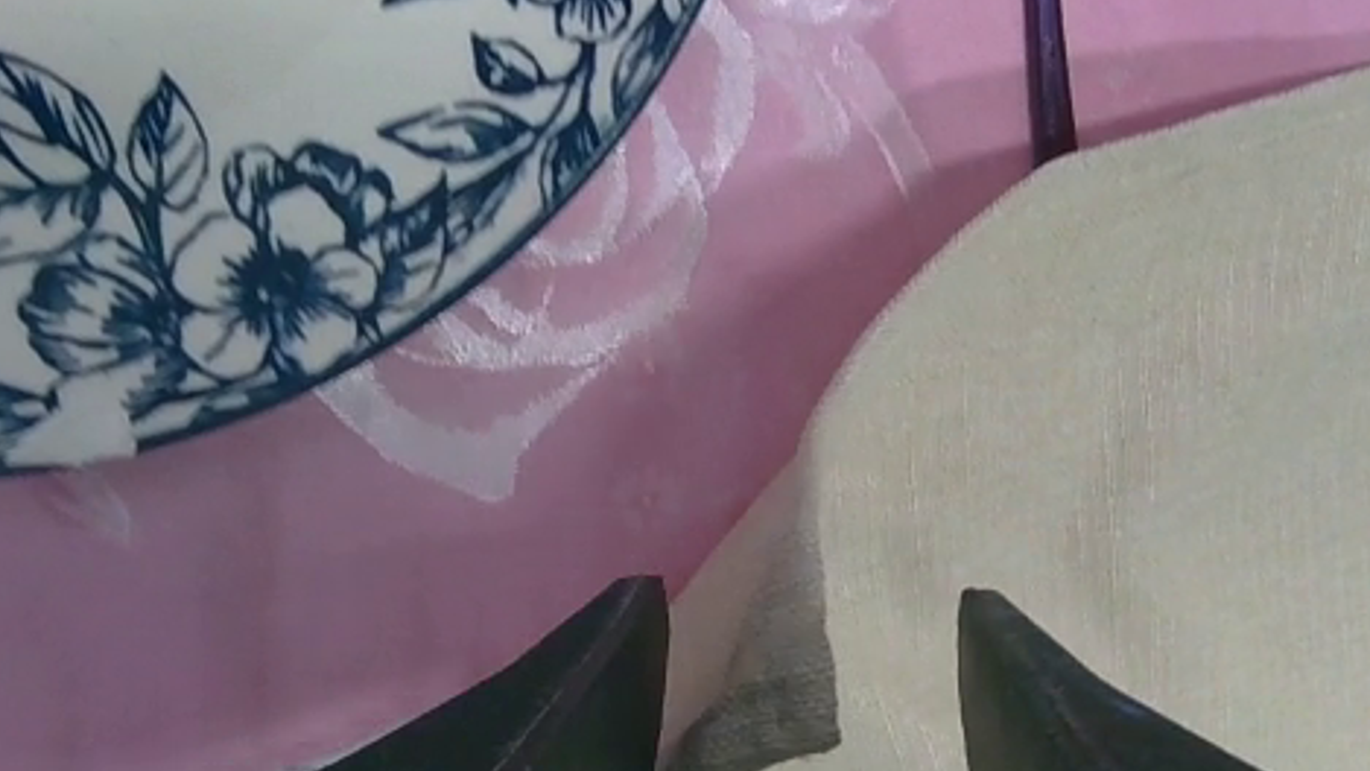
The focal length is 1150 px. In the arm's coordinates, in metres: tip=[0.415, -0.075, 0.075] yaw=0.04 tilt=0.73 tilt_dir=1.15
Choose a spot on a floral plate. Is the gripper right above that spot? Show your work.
Floral plate: at (252, 124)
Spot straight below the gripper: (744, 551)
Error right in the picture: about -0.064 m
Error up in the picture: about 0.062 m
Picture right, in the arm's axes = (cos(yaw), sin(yaw)) = (cos(0.04), sin(0.04)) = (0.999, 0.040)
Picture up, in the arm's axes = (-sin(yaw), cos(yaw)) = (-0.040, 0.999)
Move = error right * picture right + error up * picture up = -0.064 * (0.999, 0.040) + 0.062 * (-0.040, 0.999) = (-0.066, 0.059) m
Target = tip + move = (0.415, -0.075) + (-0.066, 0.059) = (0.349, -0.016) m
Distance to move = sqrt((-0.066)^2 + 0.059^2) = 0.089 m
Lined up (within 0.02 m)? 0.089 >= 0.02, so no
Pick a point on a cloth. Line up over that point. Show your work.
Cloth: at (1345, 401)
Spot straight below the gripper: (744, 551)
Error right in the picture: about 0.142 m
Error up in the picture: about 0.010 m
Picture right, in the arm's axes = (cos(yaw), sin(yaw)) = (cos(0.04), sin(0.04)) = (0.999, 0.040)
Picture up, in the arm's axes = (-sin(yaw), cos(yaw)) = (-0.040, 0.999)
Move = error right * picture right + error up * picture up = 0.142 * (0.999, 0.040) + 0.010 * (-0.040, 0.999) = (0.141, 0.016) m
Target = tip + move = (0.415, -0.075) + (0.141, 0.016) = (0.556, -0.059) m
Distance to move = sqrt(0.141^2 + 0.016^2) = 0.142 m
Already lined up (within 0.02 m)? 0.142 >= 0.02, so no
